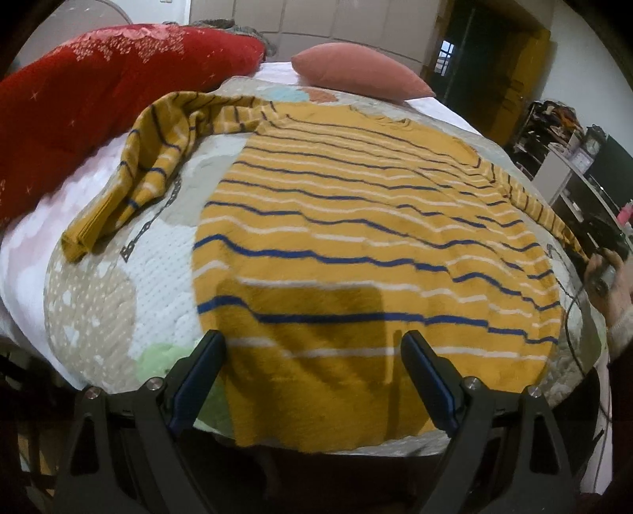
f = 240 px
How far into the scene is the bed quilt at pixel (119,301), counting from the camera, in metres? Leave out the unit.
0.120
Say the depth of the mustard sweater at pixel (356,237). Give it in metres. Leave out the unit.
0.166
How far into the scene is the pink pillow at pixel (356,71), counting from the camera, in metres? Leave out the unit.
0.494
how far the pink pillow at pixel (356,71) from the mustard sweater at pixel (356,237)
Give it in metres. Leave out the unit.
0.605
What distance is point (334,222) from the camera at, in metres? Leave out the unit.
0.176
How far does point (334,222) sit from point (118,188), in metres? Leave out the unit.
0.170
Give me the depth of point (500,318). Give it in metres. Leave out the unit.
0.143
